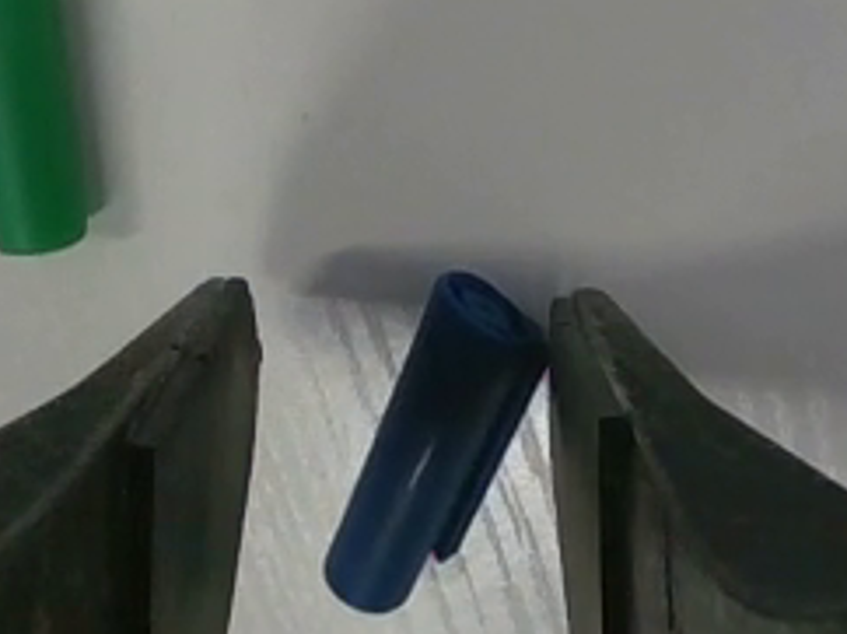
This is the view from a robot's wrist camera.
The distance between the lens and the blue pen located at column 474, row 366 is 15 cm.
